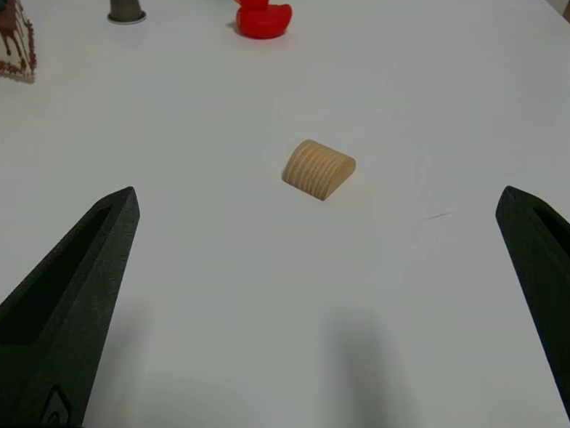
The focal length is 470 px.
Input: Report the depth difference of point (539, 100) with respect to the wooden block at (319, 169). Answer in centimetres.
Output: 11.5 cm more distance.
Input: Report the depth difference of point (388, 154) with respect to point (27, 256). Answer in centimetres.
Output: 8.9 cm more distance.
Input: Report the depth difference of point (144, 282) with respect to point (198, 421). Answer in centimetres.
Output: 4.6 cm more distance.
Input: Looking at this photo, what's the depth of point (368, 300) in centimetres?
Output: About 22.3 cm.
Input: How far away does point (369, 328) sit from the point where this was shot in centimetres?
Output: Estimated at 21.1 cm.
Input: Not the pixel distance, the real one: how far is point (539, 100) from the wooden block at (319, 169) in centimetres?
Output: Around 22.9 cm, point to point.
